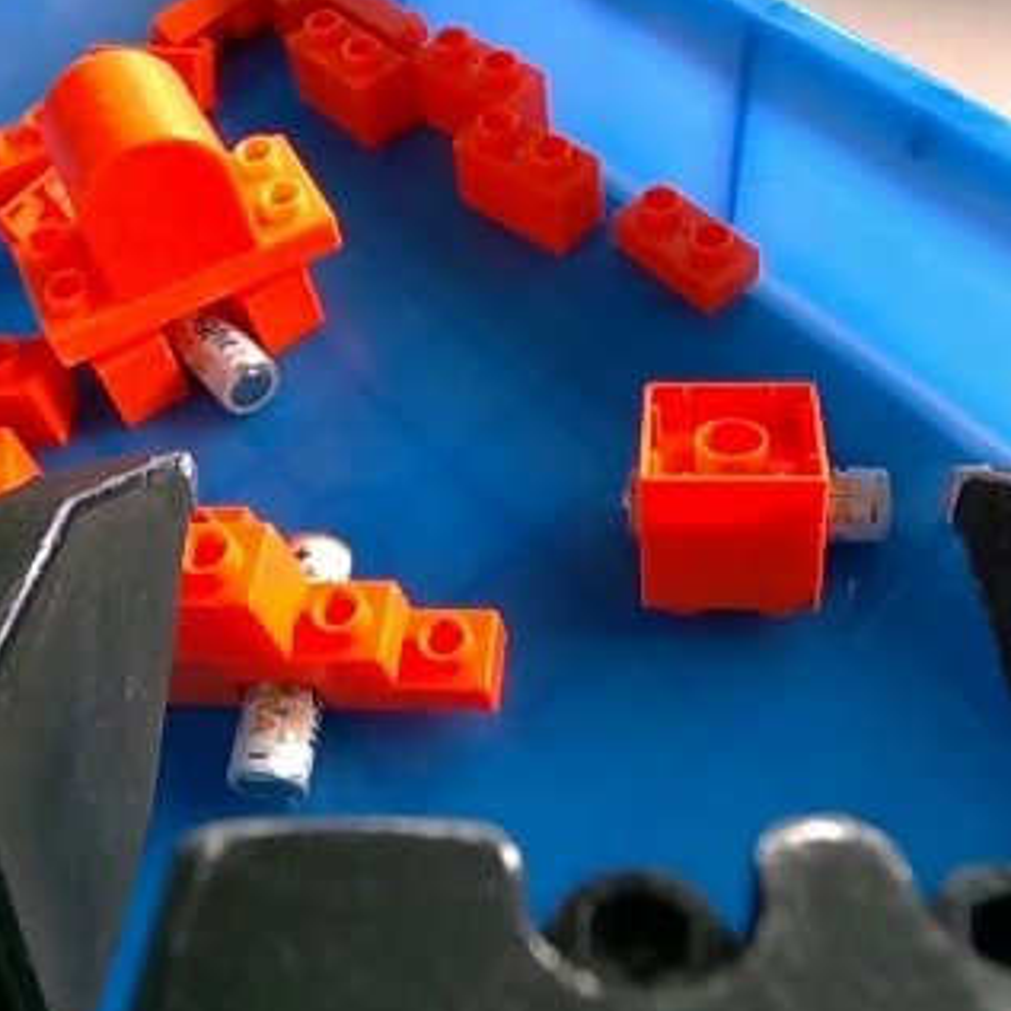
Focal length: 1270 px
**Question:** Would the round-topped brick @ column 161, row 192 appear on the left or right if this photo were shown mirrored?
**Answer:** right

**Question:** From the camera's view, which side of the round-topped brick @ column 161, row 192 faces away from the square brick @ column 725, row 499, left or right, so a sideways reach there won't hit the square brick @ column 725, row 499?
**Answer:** left

